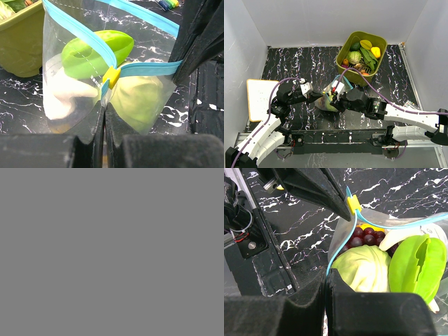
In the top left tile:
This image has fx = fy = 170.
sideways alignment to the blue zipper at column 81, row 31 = 0.8 inches to the left
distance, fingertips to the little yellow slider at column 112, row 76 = 1.6 inches
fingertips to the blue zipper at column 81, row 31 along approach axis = 1.8 inches
